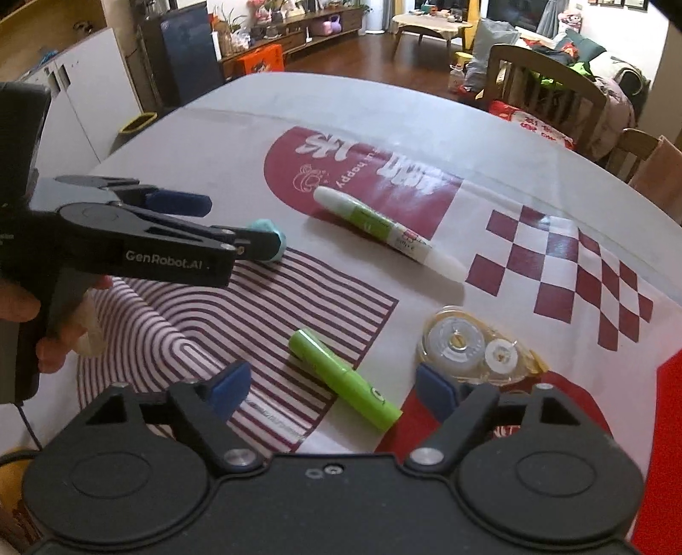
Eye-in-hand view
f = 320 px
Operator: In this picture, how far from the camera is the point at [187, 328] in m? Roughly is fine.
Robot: About 0.21 m
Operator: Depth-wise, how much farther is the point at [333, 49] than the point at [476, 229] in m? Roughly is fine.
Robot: About 2.52 m
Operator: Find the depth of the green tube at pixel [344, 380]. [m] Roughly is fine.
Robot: About 0.18 m
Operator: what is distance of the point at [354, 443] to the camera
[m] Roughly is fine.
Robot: About 0.17 m
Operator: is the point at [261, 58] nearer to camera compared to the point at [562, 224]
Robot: No
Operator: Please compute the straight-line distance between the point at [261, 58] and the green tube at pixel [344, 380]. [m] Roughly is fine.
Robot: About 2.74 m
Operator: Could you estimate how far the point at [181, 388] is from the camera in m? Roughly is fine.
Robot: About 0.09 m
